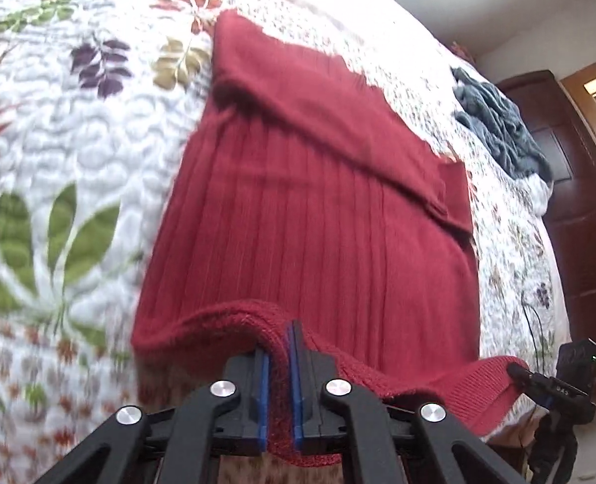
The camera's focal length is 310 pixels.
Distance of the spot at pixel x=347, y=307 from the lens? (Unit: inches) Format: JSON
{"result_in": 10.7}
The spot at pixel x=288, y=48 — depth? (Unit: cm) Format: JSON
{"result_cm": 37.4}
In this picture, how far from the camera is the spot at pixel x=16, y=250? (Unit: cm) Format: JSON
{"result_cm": 11.7}
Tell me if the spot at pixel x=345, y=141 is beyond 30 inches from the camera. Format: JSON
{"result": false}
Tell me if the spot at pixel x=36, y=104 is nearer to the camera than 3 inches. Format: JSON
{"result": false}
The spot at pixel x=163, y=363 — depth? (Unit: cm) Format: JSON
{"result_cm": 15.9}
